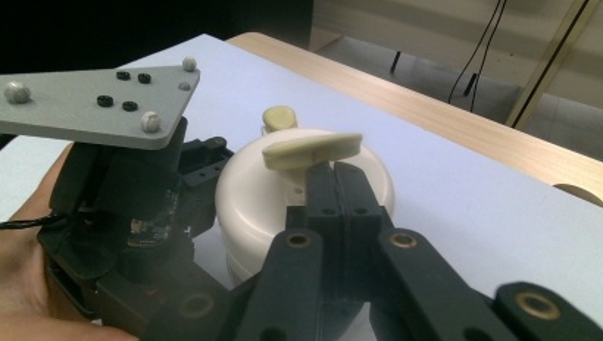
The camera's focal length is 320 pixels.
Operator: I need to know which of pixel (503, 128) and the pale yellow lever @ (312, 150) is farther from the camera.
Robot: pixel (503, 128)
